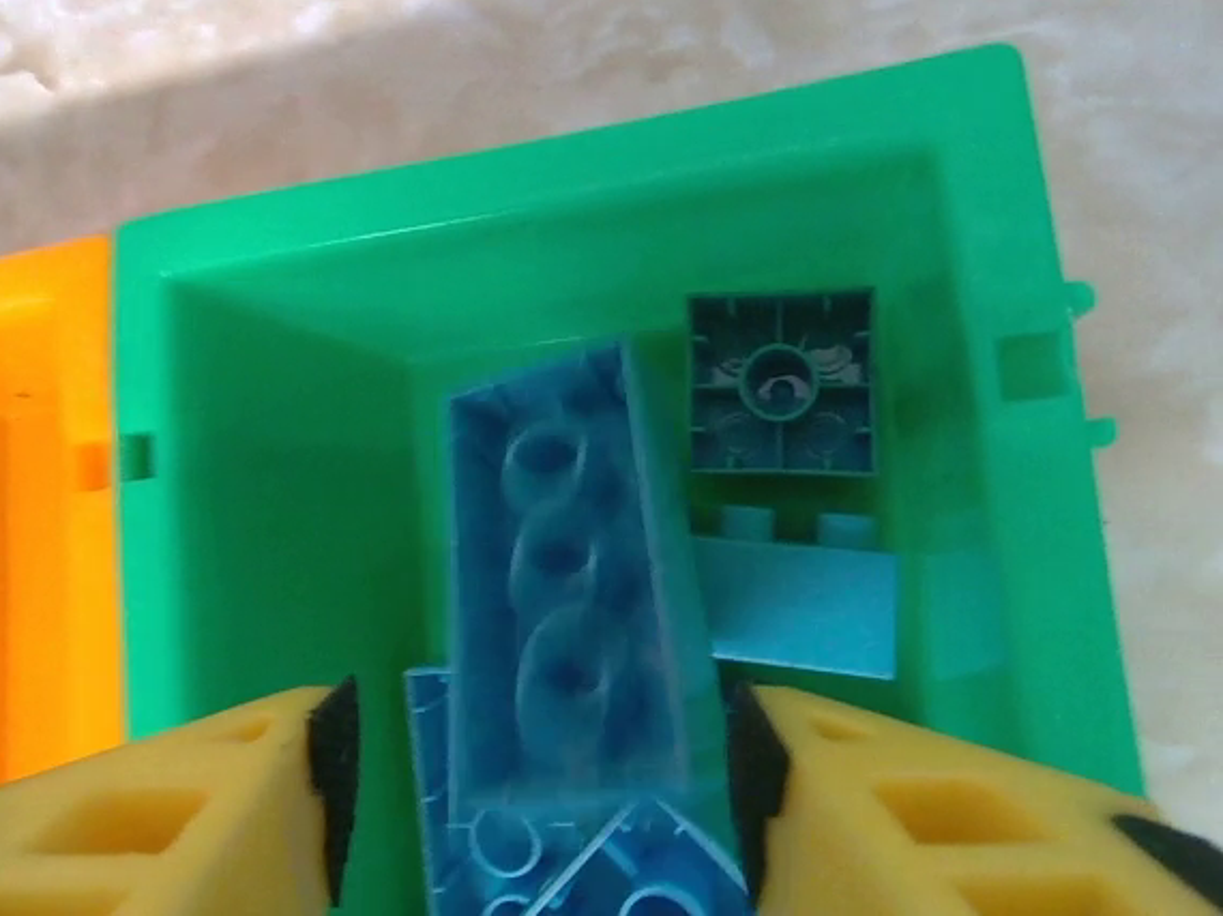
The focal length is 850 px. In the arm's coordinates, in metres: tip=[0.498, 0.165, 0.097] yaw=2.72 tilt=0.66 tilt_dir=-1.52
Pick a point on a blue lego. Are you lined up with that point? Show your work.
Blue lego: pixel (782, 389)
Going straight down, the gripper lands at: (605, 682)
Offset right in the picture ≈ 0.024 m
Offset up in the picture ≈ 0.046 m
Picture right, in the arm's axes = (cos(yaw), sin(yaw)) = (cos(2.72), sin(2.72)) = (-0.912, 0.409)
Picture up, in the arm's axes = (-sin(yaw), cos(yaw)) = (-0.409, -0.912)
Move = offset right × picture right + offset up × picture up = 0.024 × (-0.912, 0.409) + 0.046 × (-0.409, -0.912) = (-0.041, -0.032) m
Target = tip + move = (0.498, 0.165) + (-0.041, -0.032) = (0.457, 0.133) m
Length of the move = √((-0.041)² + (-0.032)²) = 0.052 m
Lined up (within 0.02 m)? 0.052 ≥ 0.02, so no
